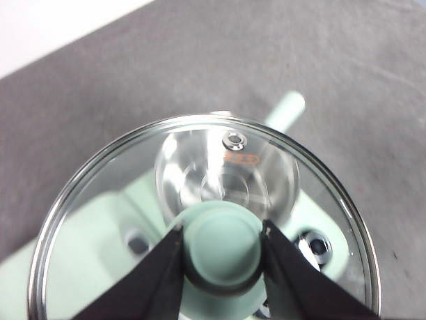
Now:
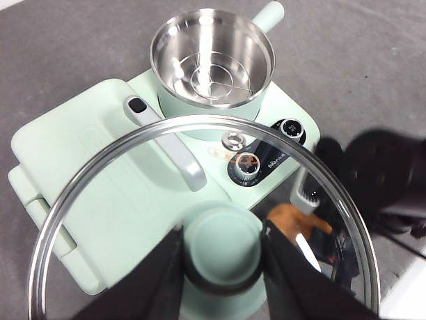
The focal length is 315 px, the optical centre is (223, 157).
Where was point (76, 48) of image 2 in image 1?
[69, 133]
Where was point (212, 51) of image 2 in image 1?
[225, 157]
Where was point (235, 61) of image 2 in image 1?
[251, 170]
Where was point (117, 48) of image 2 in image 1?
[114, 131]
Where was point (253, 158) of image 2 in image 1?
hidden
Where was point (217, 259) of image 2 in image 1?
moved
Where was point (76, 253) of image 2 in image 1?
out of view
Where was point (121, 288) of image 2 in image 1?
on the gripper
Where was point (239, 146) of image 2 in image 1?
hidden
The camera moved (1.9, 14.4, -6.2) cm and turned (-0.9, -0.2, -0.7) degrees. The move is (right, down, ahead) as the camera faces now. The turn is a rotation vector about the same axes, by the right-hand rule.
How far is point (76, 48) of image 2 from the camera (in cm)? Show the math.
Match in image 1: (69, 133)
Lens distortion: small
Without the rotation = (69, 133) rotated by (0.9, 0.2, 0.7) degrees = (70, 126)
Disparity in y = 126 - 48 = 78 px
Pixels from centre = 126 - 157 = -31 px
Depth = (focal length * move down - pixels from centre * move ahead) / disparity = (315 * 14.4 - (-31) * (-6.2)) / 78 = (4536 - 192.2) / 78 = 4343.8 / 78 = 55.7 cm
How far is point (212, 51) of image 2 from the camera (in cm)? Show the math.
Match in image 1: (225, 157)
Lens distortion: small
Without the rotation = (225, 157) rotated by (0.9, 0.2, 0.7) degrees = (226, 152)
Disparity in y = 152 - 51 = 101 px
Pixels from centre = 152 - 157 = -5 px
Depth = (focal length * move down - pixels from centre * move ahead) / disparity = (315 * 14.4 - (-5) * (-6.2)) / 101 = (4536 - 31) / 101 = 4505 / 101 = 44.6 cm
